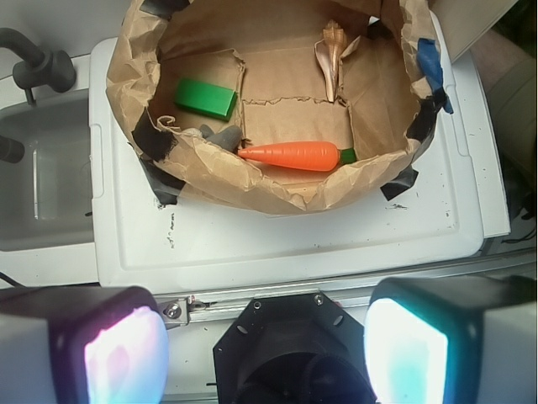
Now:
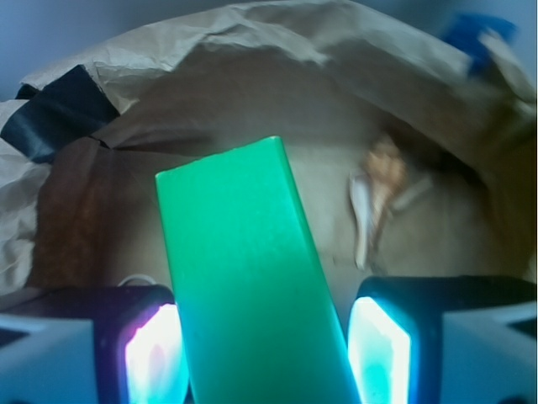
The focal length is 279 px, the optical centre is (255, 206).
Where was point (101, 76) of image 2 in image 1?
out of view
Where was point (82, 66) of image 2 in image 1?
out of view
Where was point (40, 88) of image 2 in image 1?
out of view
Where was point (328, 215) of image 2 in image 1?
[305, 76]
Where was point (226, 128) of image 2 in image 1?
[233, 34]
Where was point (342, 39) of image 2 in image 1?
out of view
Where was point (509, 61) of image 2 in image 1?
out of view
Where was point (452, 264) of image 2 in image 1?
[387, 90]
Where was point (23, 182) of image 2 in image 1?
[153, 33]
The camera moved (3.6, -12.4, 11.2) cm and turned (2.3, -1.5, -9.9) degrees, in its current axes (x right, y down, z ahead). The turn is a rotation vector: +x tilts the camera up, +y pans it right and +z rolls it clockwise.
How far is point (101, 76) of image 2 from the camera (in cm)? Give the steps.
Same point in image 1: out of view, so can't triangulate
Depth by eye ≈ 9.6 cm
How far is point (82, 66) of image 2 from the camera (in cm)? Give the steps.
Same point in image 1: out of view, so can't triangulate
Depth by eye ≈ 9.3 cm
